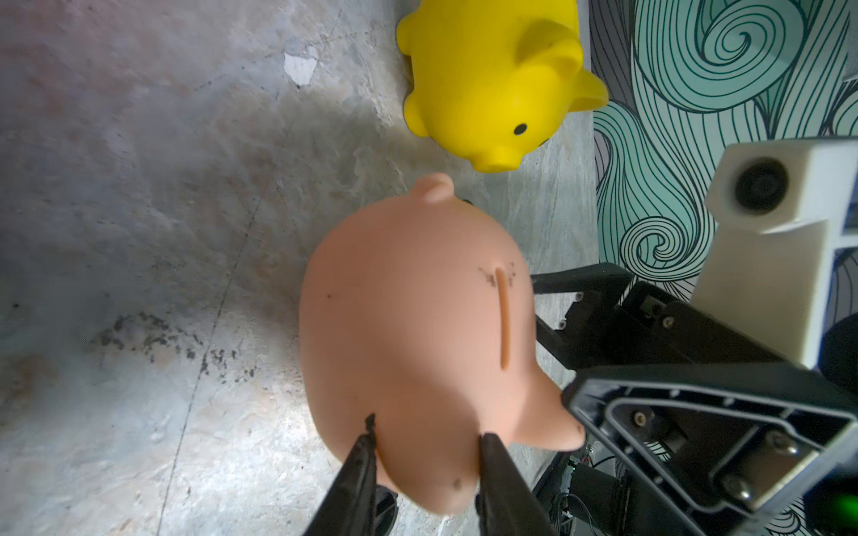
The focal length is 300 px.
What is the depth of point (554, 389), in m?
0.119
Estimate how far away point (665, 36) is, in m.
0.517
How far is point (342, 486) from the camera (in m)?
0.070
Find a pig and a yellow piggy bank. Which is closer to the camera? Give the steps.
Pig: pixel (460, 371), depth: about 9.5 cm
Yellow piggy bank: pixel (502, 79), depth: about 17.0 cm
Compare the depths: 9.5 < 17.0
Closer to the camera: pig
